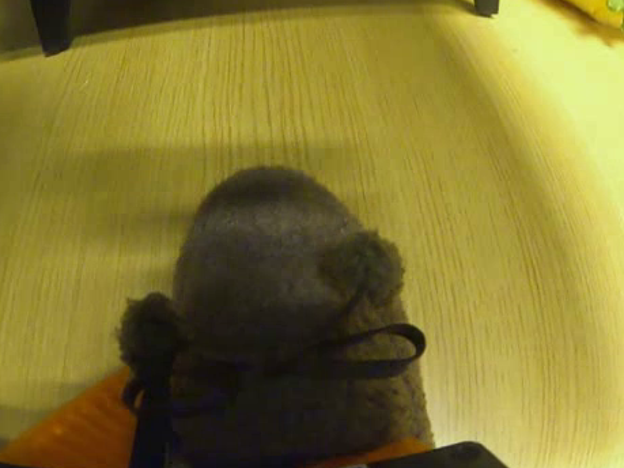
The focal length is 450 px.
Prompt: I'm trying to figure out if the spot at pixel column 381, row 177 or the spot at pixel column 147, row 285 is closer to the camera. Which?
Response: the spot at pixel column 147, row 285

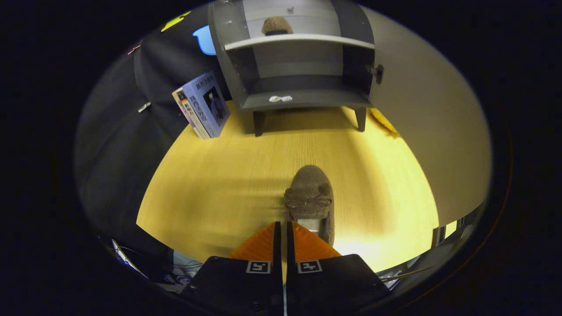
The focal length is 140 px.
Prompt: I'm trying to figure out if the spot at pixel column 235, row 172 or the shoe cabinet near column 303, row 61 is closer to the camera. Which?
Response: the spot at pixel column 235, row 172

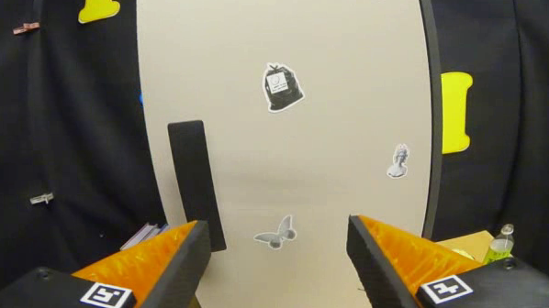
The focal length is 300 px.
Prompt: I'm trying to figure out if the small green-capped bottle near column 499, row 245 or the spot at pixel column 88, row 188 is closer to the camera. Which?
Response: the small green-capped bottle near column 499, row 245

